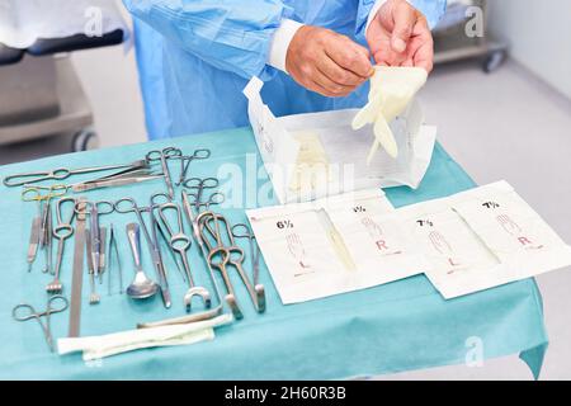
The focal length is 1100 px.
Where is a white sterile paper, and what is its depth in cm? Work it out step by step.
Position in the image: (338, 149)
Opposite edges: (256, 141), (429, 159)
Apparent size = √((429 - 256)² + (159 - 141)²) = 174 px
True size ≈ 25.5 cm
Depth = focal length · true size / apparent size = 1100 · 25.5 / 174 = 161.2 cm
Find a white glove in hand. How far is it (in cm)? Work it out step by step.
Position in the image: (388, 103)
Opposite edges: (367, 164), (404, 67)
Apparent size = √((404 - 367)² + (164 - 67)²) = 104 px
True size ≈ 14.5 cm
Depth = focal length · true size / apparent size = 1100 · 14.5 / 104 = 153.4 cm
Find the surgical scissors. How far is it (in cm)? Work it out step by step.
Position in the image: (149, 237)
Opposite edges: (132, 198), (170, 305)
Apparent size = √((170 - 132)² + (305 - 198)²) = 114 px
True size ≈ 16.5 cm
Depth = focal length · true size / apparent size = 1100 · 16.5 / 114 = 159.2 cm
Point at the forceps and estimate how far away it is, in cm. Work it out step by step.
Position in the image: (62, 174)
Opposite edges: (3, 182), (146, 163)
Apparent size = √((146 - 3)² + (182 - 163)²) = 144 px
True size ≈ 22.0 cm
Depth = focal length · true size / apparent size = 1100 · 22.0 / 144 = 168.1 cm
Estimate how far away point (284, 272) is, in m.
1.46
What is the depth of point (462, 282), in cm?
143.7
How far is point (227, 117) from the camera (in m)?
1.84
